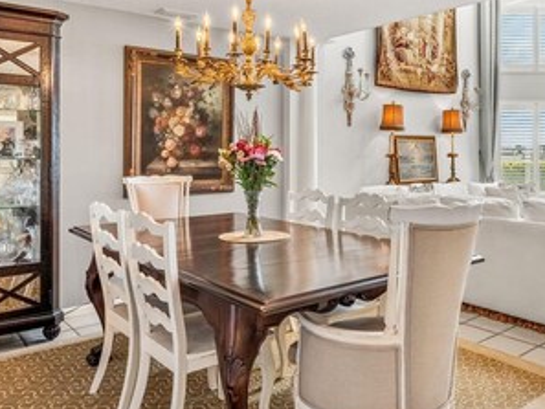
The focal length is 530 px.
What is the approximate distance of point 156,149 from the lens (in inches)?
190

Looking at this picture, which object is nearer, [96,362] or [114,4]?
[96,362]

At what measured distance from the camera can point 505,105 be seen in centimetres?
791

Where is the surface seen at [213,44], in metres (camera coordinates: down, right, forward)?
(-1.53, -0.52, 5.15)

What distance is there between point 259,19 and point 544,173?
219 inches

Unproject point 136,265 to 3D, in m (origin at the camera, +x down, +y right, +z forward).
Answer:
(0.25, -0.56, 2.46)

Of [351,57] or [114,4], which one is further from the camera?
[351,57]

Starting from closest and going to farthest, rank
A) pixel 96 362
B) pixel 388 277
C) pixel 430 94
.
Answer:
1. pixel 388 277
2. pixel 96 362
3. pixel 430 94

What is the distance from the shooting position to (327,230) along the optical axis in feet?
10.8

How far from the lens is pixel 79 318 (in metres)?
4.39

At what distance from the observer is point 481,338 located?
3.54 metres

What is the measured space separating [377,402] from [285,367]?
3.93ft

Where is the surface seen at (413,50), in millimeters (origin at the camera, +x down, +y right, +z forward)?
(-2001, 1847, 6605)

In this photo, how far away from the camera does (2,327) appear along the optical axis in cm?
379

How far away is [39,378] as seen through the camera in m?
3.30

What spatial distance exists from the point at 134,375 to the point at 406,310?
1487mm

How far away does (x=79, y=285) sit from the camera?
4.62m

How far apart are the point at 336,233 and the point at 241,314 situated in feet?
3.81

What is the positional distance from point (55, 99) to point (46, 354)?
164 cm

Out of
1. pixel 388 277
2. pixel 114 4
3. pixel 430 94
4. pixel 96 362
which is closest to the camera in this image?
pixel 388 277

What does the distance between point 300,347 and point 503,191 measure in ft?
14.6

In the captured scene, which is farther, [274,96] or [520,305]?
[274,96]

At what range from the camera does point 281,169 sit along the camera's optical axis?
18.0 ft
